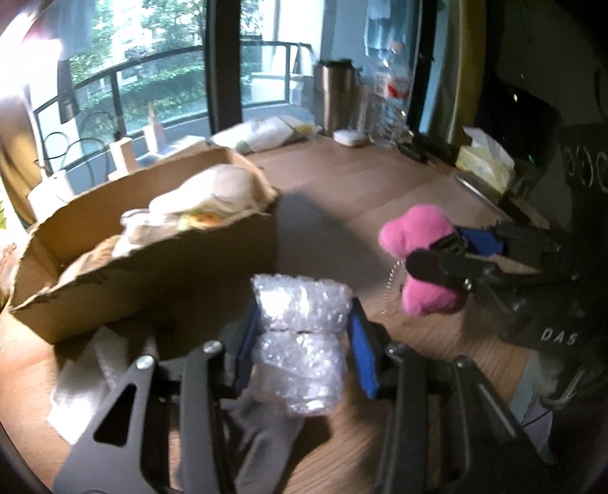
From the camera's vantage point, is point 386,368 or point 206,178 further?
point 206,178

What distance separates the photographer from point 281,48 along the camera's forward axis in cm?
155.0

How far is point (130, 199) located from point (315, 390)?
0.244m

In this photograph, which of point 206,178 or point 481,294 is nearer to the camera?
point 481,294

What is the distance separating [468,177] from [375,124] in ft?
0.699

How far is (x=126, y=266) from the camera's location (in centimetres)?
11.3

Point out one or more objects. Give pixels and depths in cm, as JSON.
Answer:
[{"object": "cardboard box", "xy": [152, 262], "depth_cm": 12.4}]

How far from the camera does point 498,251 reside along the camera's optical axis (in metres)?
0.119

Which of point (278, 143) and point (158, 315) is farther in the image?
point (278, 143)

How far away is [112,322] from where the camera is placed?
0.455ft

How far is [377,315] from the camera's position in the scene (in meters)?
0.169

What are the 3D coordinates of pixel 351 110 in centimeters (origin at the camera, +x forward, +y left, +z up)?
(42.7, -10.1, 28.8)

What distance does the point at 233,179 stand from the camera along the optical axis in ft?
0.542

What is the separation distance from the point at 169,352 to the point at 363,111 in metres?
0.520

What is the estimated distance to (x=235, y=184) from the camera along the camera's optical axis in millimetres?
167

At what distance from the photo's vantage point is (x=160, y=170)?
0.653ft

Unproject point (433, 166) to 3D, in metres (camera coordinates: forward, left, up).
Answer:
(0.374, -0.244, 0.151)

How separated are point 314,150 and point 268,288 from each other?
0.338 metres
